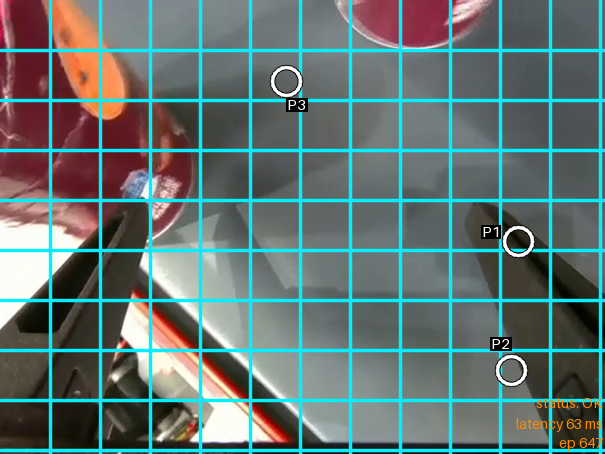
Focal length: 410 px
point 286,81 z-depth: 18 centimeters
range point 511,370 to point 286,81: 14 centimeters
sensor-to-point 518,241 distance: 10 centimeters
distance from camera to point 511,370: 16 centimeters
